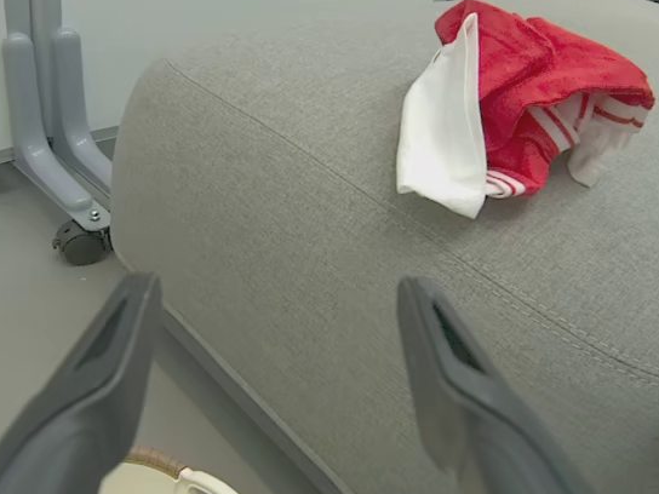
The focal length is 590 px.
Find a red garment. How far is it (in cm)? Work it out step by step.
Pixel: (565, 91)
Endpoints: (480, 103), (619, 56)
Apparent size = √((619 - 480)² + (103 - 56)²) = 147 px
Physical size ≈ 8.7 cm
Depth = focal length · physical size / apparent size = 590 · 8.7 / 147 = 34.9 cm
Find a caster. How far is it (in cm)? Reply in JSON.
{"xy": [85, 246], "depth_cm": 76.6}
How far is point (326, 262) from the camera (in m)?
0.404
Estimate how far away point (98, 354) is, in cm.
8.9
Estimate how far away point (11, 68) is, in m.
0.748
